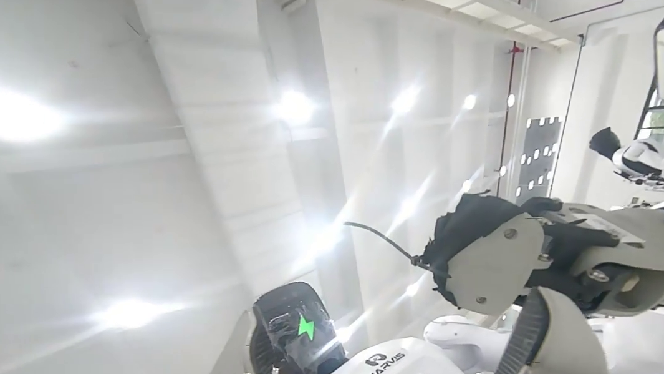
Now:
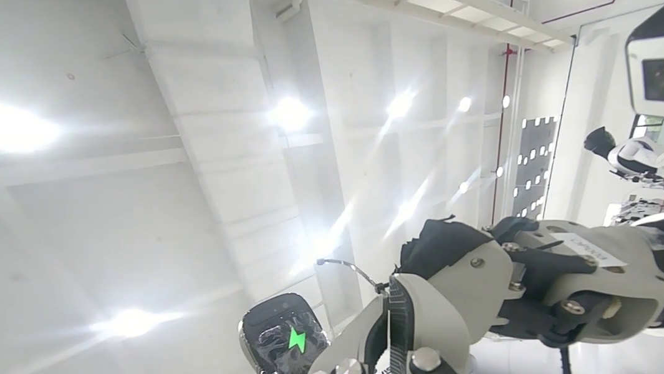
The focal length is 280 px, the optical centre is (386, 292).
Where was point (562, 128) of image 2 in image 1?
[567, 128]
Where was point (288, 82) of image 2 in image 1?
[292, 75]
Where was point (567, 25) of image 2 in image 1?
[574, 24]
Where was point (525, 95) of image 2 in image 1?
[531, 95]
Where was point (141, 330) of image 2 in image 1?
[141, 321]
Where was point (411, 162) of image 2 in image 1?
[413, 159]
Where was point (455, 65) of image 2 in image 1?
[460, 62]
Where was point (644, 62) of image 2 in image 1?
out of view
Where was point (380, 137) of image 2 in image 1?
[384, 133]
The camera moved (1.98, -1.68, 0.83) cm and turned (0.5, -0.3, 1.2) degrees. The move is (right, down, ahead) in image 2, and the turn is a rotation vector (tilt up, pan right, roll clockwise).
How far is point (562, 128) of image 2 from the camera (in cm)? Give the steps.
Match in image 1: (567, 128)
Lens distortion: small
Without the rotation = (567, 128) rotated by (-0.5, 0.3, -1.2) degrees = (565, 127)
Parallax in x = 565 - 562 = 3 px, too small to triangulate
Depth by eye ≈ 529.3 cm
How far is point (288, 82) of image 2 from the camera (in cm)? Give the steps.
Match in image 1: (292, 75)
Lens distortion: small
Without the rotation = (292, 75) rotated by (-0.5, 0.3, -1.2) degrees = (290, 81)
Parallax in x = 290 - 288 = 2 px, too small to triangulate
Depth by eye ≈ 253.8 cm
